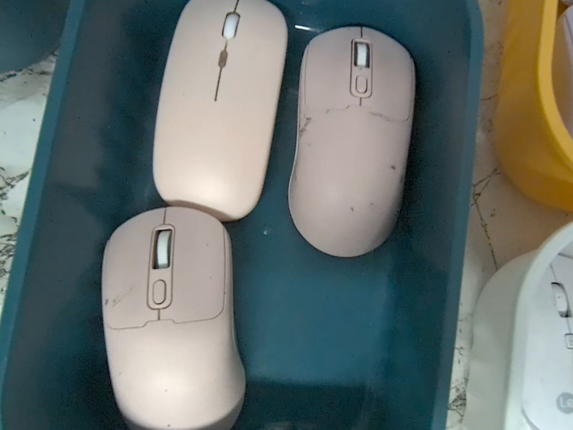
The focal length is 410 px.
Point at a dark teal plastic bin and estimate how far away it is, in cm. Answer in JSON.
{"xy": [346, 329], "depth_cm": 21.8}
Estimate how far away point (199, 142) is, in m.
0.189
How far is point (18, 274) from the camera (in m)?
0.145
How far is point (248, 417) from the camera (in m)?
0.210
